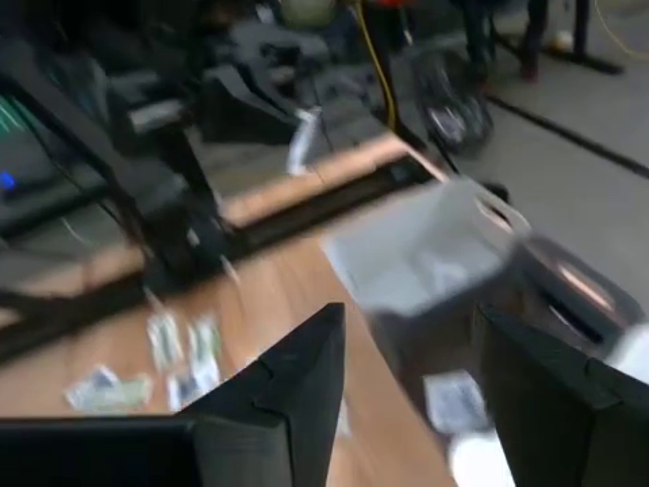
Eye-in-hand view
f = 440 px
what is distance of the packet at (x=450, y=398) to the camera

38.5 centimetres.

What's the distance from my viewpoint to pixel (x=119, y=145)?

30.3 centimetres.

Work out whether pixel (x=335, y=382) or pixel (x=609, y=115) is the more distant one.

Pixel (x=609, y=115).

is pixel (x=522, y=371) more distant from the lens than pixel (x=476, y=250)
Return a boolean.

False

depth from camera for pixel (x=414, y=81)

207.0 centimetres.

